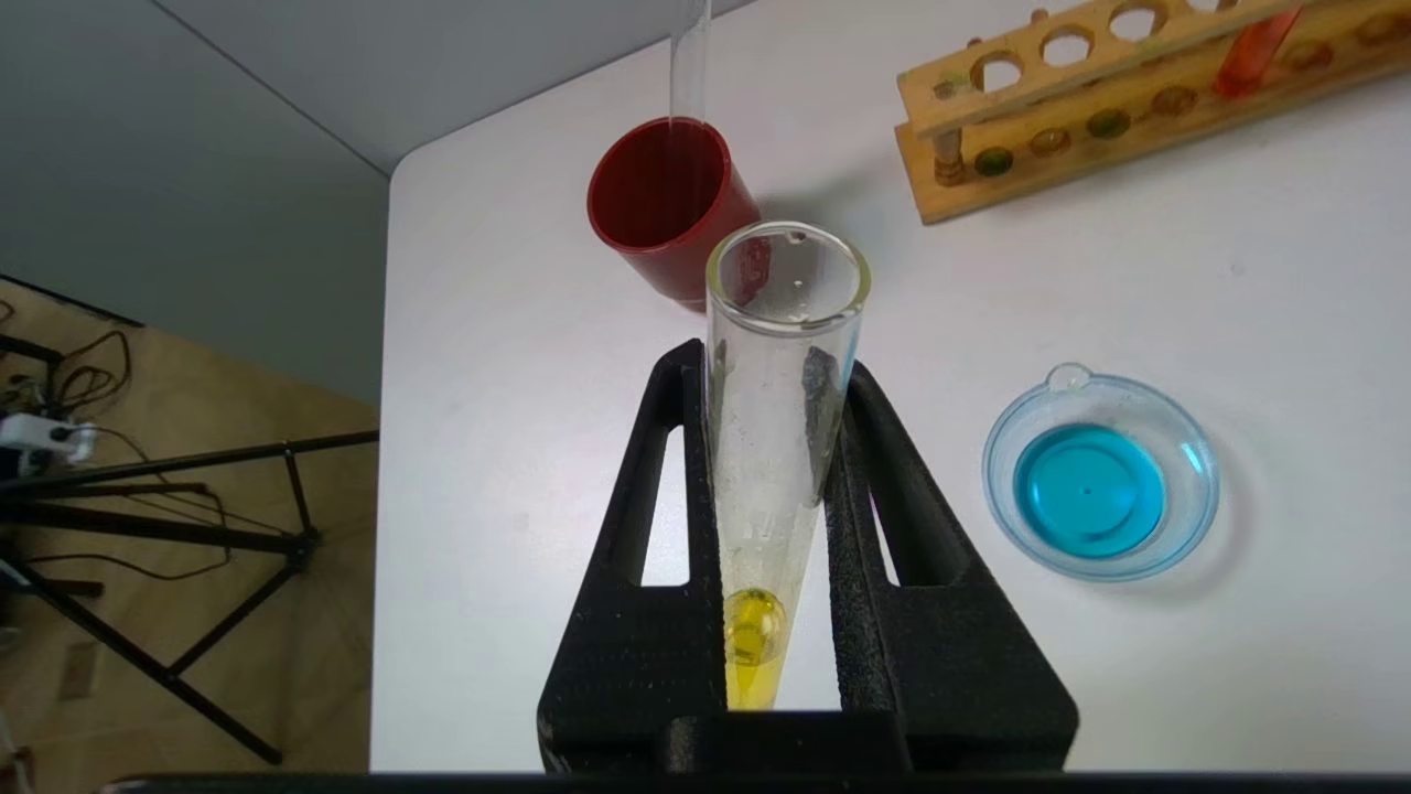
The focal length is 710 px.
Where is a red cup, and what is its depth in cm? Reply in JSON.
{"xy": [668, 196], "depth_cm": 43.6}
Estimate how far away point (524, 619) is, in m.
0.427
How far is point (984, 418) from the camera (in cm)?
36.5
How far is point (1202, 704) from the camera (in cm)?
29.5
